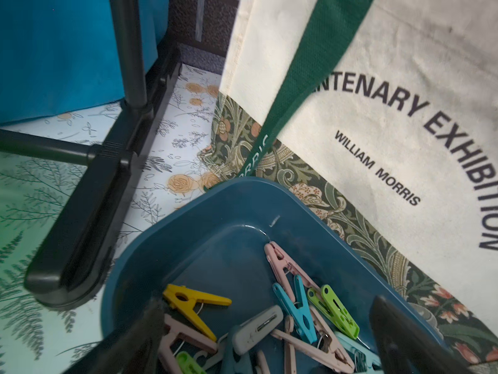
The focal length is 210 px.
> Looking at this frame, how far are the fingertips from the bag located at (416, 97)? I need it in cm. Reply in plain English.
The distance from the fingertips to the bag located at (416, 97) is 14.8 centimetres.
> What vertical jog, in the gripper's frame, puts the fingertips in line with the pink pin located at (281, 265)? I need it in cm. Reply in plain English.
The up/down move of the end effector in its own frame that lines it up with the pink pin located at (281, 265) is 7.1 centimetres down.
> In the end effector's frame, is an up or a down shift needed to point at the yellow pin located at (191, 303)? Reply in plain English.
In the gripper's own frame, the vertical direction toward the yellow pin located at (191, 303) is down.
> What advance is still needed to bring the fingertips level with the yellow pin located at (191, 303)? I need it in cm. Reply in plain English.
The axial distance from the jaws to the yellow pin located at (191, 303) is 5.0 centimetres.
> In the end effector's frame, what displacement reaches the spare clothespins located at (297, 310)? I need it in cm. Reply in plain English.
In the tool frame, the spare clothespins located at (297, 310) are offset from the fingertips by 2.7 centimetres right, 8.5 centimetres down and 5.8 centimetres forward.
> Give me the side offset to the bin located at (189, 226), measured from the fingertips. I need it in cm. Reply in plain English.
To be in line with the bin located at (189, 226), the fingertips should slide 6.4 centimetres left.
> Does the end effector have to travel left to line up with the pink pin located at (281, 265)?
No
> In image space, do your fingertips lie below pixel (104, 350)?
No.
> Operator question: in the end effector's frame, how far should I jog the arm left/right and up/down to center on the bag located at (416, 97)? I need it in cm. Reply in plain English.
Aligning the claw with the bag located at (416, 97) in the gripper's frame takes 9.6 centimetres right and 7.7 centimetres up.
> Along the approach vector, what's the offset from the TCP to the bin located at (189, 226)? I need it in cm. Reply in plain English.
Along the tool axis, the bin located at (189, 226) sits beyond the tool tip by 8.0 centimetres.
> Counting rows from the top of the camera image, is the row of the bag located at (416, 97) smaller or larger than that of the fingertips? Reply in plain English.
The row number is smaller for the bag located at (416, 97).
